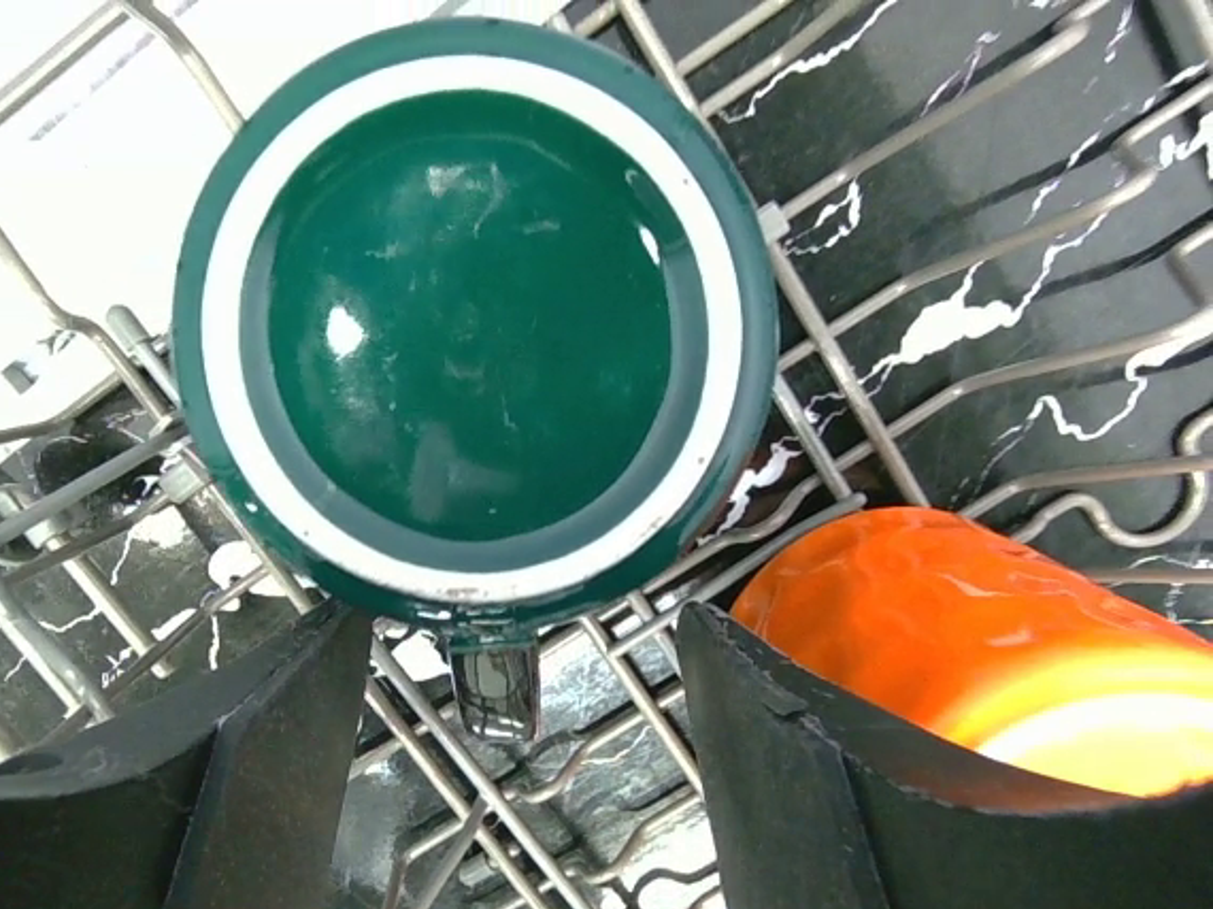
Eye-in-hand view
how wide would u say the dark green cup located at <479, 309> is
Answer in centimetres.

Close to 7.9 centimetres.

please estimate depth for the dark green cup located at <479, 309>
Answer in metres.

Close to 0.111 metres.

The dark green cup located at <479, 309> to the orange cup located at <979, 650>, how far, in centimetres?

The distance is about 9.3 centimetres.

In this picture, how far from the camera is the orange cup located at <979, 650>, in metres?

It's about 0.130 metres away.

